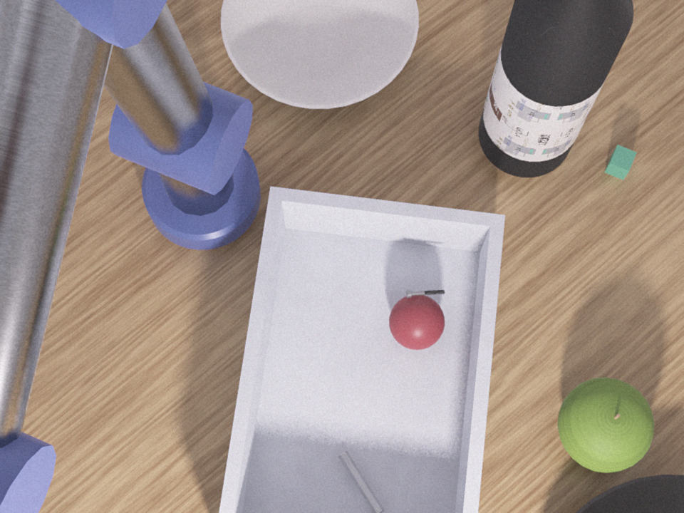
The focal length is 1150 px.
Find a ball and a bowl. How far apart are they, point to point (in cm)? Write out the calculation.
Ball: at (417, 322), depth ≈ 96.5 cm
Bowl: at (319, 47), depth ≈ 109.2 cm
Difference across the image ≈ 26.8 cm
Depth difference = 109.2 - 96.5 = 12.7 cm
Straight-line distance = √(difference across the image² + depth difference²) = √(26.8² + 12.7²) = 29.7 cm
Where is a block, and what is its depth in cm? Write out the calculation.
Location: (620, 162)
Opposite edges: (614, 176), (626, 148)
Size in pixels = √((626 - 614)² + (176 - 148)²) = 30 px
Real size ≈ 2.8 cm
Distance = focal length · real size / size in pixels = 1150 · 2.8 / 30 = 107.3 cm
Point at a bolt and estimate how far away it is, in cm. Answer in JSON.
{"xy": [423, 293], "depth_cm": 97.7}
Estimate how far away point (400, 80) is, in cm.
108.6
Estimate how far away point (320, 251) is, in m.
1.032
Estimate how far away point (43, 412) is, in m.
0.991
